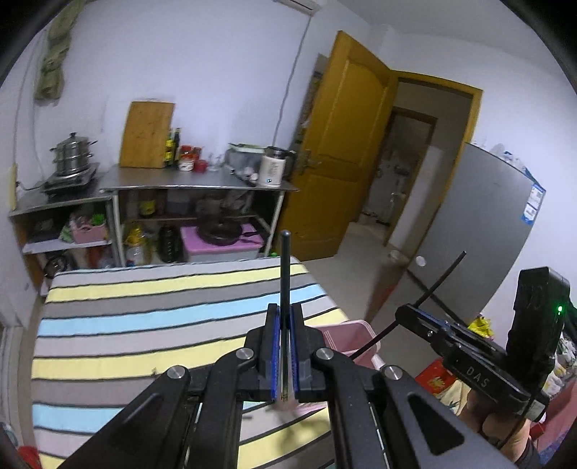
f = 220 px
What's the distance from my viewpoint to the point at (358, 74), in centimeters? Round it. 117 centimeters
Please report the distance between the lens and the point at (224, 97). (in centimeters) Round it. 120 centimeters
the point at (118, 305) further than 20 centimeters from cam Yes
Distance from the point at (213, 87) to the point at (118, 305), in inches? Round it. 56 inches
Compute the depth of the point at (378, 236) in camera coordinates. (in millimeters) 3282 millimeters
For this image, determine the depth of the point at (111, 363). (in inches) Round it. 11 inches
